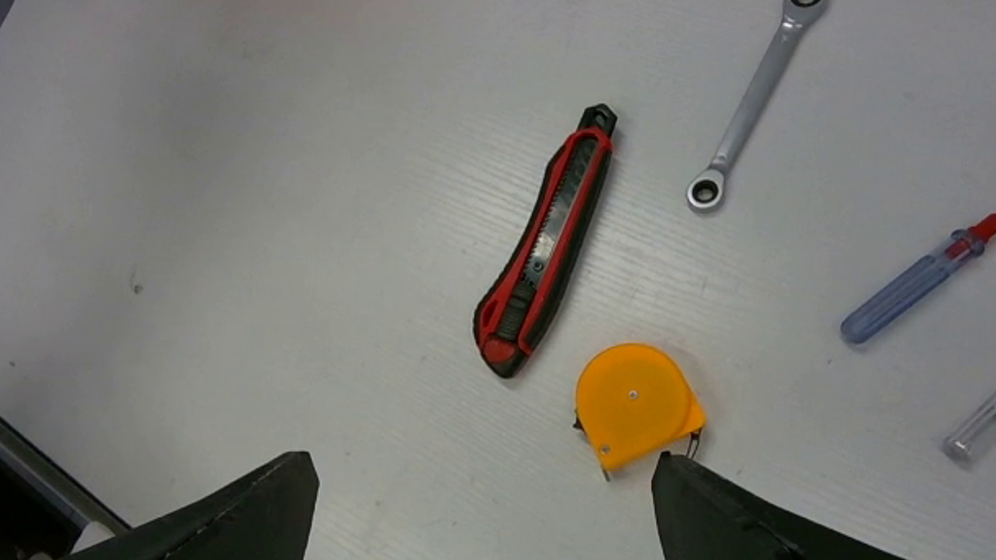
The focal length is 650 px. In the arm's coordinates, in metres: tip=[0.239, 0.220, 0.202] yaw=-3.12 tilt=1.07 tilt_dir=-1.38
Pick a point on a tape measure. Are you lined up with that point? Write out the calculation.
Tape measure: pixel (635, 401)
Where the gripper would land if it went straight down: (603, 484)
Offset right in the image ≈ 0.021 m
Offset up in the image ≈ 0.040 m
Image right, in the arm's axes = (cos(yaw), sin(yaw)) = (cos(-3.12), sin(-3.12)) = (-1.000, -0.022)
Image up, in the arm's axes = (-sin(yaw), cos(yaw)) = (0.022, -1.000)
Move = offset right * image right + offset up * image up = 0.021 * (-1.000, -0.022) + 0.040 * (0.022, -1.000) = (-0.020, -0.040) m
New position = tip + move = (0.239, 0.220) + (-0.020, -0.040) = (0.219, 0.180) m
Distance to move = sqrt((-0.020)^2 + (-0.040)^2) = 0.045 m
Lined up (within 0.02 m)? 0.045 >= 0.02, so no
